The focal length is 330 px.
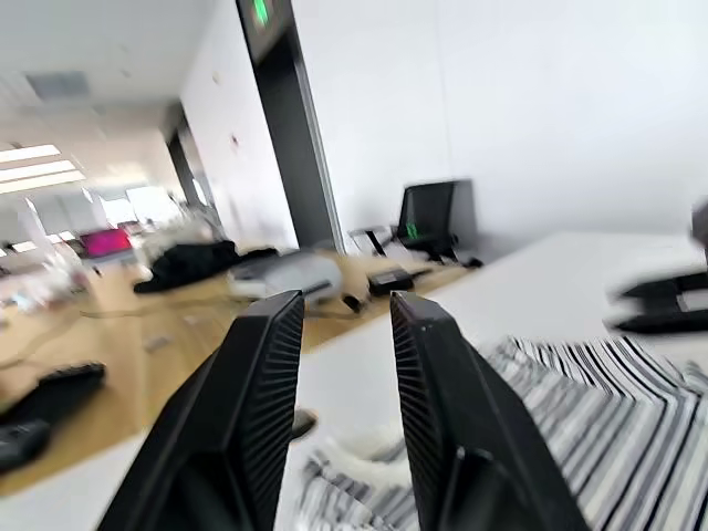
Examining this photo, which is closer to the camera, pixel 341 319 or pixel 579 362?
pixel 579 362

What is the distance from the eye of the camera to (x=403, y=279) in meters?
0.638

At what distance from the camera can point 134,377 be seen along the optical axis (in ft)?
1.665

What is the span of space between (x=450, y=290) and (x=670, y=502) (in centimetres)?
40.5

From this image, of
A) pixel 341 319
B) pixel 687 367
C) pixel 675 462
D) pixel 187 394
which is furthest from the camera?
pixel 341 319

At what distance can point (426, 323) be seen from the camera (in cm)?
7.0

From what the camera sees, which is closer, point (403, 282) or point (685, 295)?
point (685, 295)

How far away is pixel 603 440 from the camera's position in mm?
242

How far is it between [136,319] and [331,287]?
1.656ft

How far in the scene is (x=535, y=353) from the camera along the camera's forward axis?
0.345 m

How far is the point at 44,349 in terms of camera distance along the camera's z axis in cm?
71.9

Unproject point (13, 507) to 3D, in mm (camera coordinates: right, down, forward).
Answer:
(-307, 201, 289)

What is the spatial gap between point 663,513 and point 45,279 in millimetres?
1565

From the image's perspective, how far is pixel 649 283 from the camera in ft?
0.973

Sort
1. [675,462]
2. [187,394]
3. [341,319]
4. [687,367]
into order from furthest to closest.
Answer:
[341,319] → [687,367] → [675,462] → [187,394]

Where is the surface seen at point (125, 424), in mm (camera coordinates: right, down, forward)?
(-269, 165, 394)

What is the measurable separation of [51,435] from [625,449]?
22.08 inches

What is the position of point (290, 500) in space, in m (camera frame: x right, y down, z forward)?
(-0.048, 0.163, 0.251)

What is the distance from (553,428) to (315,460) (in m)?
0.186

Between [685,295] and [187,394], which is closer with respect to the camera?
[187,394]

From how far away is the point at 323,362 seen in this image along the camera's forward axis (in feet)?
1.424

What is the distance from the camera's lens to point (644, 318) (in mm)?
275

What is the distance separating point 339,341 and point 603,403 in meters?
0.308
